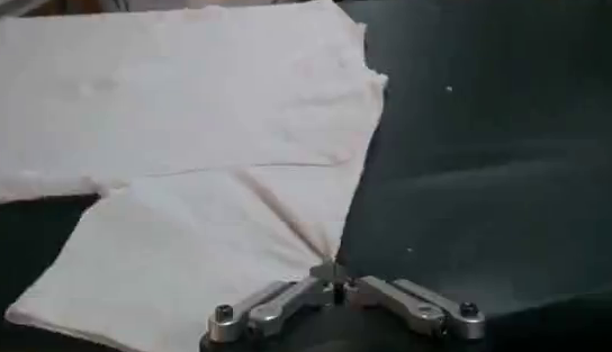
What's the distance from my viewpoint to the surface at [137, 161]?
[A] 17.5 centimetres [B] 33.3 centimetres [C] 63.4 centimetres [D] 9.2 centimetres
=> [B]
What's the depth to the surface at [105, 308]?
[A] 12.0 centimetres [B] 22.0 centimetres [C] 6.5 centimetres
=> [B]
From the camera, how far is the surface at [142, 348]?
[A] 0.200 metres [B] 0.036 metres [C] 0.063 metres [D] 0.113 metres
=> [A]
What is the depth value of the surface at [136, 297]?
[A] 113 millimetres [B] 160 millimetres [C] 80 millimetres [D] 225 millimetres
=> [D]
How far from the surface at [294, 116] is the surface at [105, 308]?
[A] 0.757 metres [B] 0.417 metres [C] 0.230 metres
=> [C]
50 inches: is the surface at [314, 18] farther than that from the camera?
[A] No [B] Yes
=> [A]
